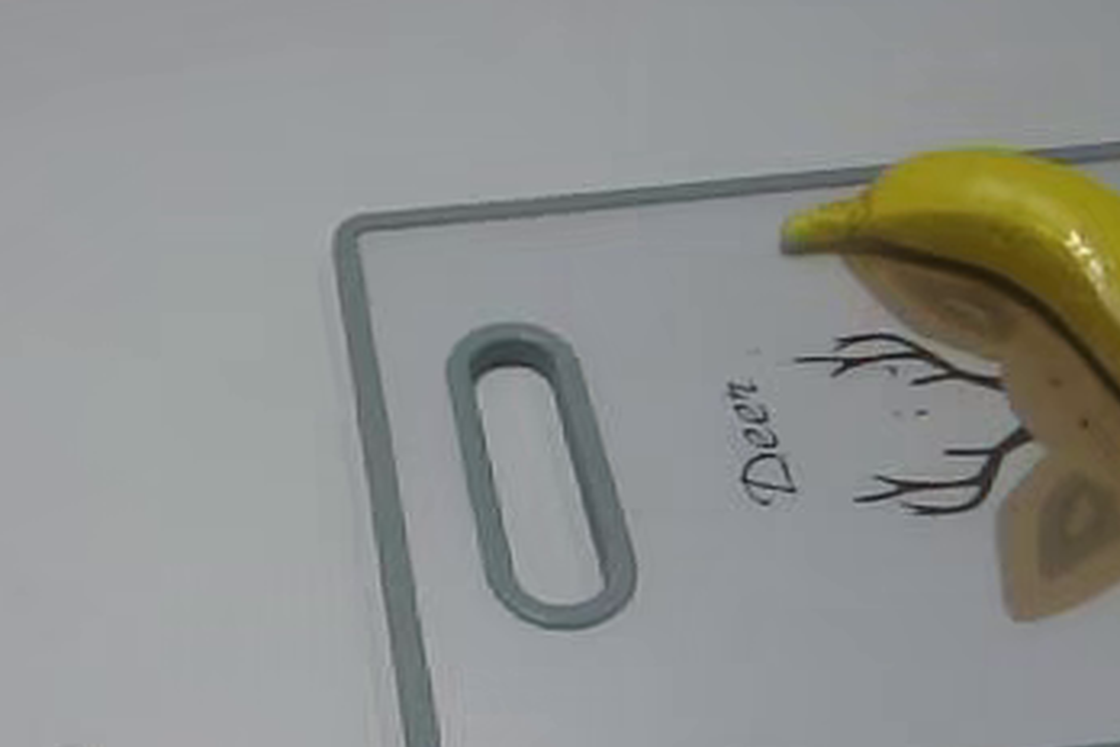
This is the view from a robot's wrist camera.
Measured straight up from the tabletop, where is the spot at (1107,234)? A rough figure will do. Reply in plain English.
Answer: It's 4 centimetres up.
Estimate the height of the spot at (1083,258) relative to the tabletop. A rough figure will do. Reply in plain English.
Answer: Its height is 3 centimetres.
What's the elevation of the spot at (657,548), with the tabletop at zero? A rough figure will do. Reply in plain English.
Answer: Its height is 0 centimetres.
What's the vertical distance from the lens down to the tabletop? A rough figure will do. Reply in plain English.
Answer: The camera is at 34 centimetres.
